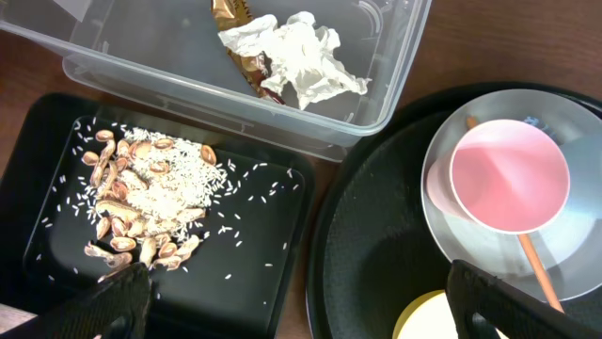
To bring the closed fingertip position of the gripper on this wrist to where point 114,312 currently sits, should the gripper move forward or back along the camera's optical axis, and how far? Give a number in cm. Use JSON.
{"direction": "back", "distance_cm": 1.9}

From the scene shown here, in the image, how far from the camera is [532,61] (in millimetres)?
312

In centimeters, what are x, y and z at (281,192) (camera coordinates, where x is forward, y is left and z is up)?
(29.9, 2.0, -2.2)

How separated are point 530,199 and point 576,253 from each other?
125 mm

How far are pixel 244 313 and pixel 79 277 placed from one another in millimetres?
163

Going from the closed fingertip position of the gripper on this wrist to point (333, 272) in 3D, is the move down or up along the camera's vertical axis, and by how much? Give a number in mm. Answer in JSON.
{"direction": "down", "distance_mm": 61}

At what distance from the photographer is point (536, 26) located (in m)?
0.318

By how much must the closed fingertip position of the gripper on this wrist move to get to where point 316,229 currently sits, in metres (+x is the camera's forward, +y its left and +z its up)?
(0.182, -0.014, -0.020)

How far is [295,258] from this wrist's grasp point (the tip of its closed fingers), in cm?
19.2

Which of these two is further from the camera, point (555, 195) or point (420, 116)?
point (420, 116)

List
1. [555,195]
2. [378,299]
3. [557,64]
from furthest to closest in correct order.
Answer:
[557,64]
[378,299]
[555,195]

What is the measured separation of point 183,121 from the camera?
1.023 feet

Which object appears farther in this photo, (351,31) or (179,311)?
(351,31)

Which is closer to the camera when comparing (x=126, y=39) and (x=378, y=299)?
(x=378, y=299)

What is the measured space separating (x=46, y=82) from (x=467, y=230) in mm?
461

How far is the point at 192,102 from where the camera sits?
303mm

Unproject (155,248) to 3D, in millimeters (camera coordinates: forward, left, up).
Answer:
(289, 139, -74)

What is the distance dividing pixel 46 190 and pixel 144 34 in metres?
0.190

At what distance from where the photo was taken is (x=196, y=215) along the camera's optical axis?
0.295 metres

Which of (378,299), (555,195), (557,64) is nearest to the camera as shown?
(555,195)

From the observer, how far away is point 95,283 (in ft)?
0.949

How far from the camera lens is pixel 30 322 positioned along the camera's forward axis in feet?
0.201

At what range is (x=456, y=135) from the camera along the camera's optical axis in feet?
0.949

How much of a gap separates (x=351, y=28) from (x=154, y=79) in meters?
0.202

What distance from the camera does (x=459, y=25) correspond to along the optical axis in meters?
0.321

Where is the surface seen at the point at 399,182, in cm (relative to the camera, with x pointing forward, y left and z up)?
(29.4, -9.4, -1.1)

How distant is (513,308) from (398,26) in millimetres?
294
